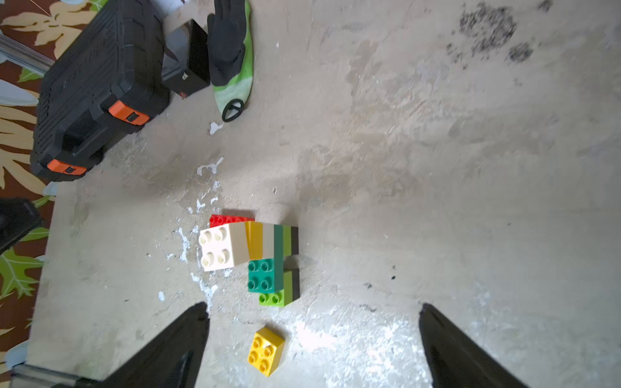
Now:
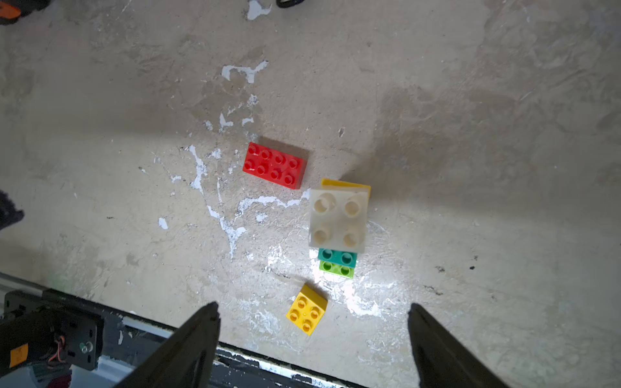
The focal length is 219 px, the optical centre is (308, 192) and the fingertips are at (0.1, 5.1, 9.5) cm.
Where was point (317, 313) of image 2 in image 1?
[270, 350]
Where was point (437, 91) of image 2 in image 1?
[331, 143]
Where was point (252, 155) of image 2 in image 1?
[212, 223]
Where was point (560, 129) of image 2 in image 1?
[423, 144]
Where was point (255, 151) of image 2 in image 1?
[214, 220]
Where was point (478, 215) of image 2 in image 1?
[385, 229]
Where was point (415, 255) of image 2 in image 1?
[345, 277]
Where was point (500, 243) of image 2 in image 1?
[409, 248]
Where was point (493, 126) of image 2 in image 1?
[376, 156]
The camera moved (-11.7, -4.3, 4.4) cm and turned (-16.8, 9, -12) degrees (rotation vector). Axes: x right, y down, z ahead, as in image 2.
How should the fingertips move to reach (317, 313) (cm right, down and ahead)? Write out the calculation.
Match in image 1: (270, 350)
Lens distortion: small
Without the rotation = (270, 350) rotated by (16.8, -9, 12) degrees = (218, 260)
Shift in x = 218 - 317 = -99 px
Pixels from centre = 218 - 308 = -90 px
Depth = (focal length * move right - pixels from centre * move ahead) / shift = (219 * (-11.7) - (-90) * 4.4) / (-99) = (-2562.3 - (-396)) / (-99) = -2166.3 / (-99) = 21.9 cm
Right of the camera ≈ 0.9 cm
Down from the camera ≈ 11.3 cm
From the fingertips = (right, down, depth) - fingertips = (0.9, 11.3, 21.9) - (0.1, 5.1, 9.5) = (0.8, 6.2, 12.4) cm
Would closing now pinch that exact spot? no
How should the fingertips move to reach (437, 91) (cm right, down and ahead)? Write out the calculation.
Match in image 1: (331, 143)
Lens distortion: small
Without the rotation = (331, 143) rotated by (16.8, -9, 12) degrees = (315, 73)
Shift in x = 315 - 437 = -122 px
Pixels from centre = 315 - 308 = 7 px
Depth = (focal length * move right - pixels from centre * move ahead) / shift = (219 * (-11.7) - 7 * 4.4) / (-122) = (-2562.3 - 30.8) / (-122) = -2593.1 / (-122) = 21.3 cm
Right of the camera ≈ 12.6 cm
Down from the camera ≈ -9.2 cm
From the fingertips = (right, down, depth) - fingertips = (12.6, -9.2, 21.3) - (0.1, 5.1, 9.5) = (12.5, -14.3, 11.8) cm
Would closing now pinch that exact spot? no
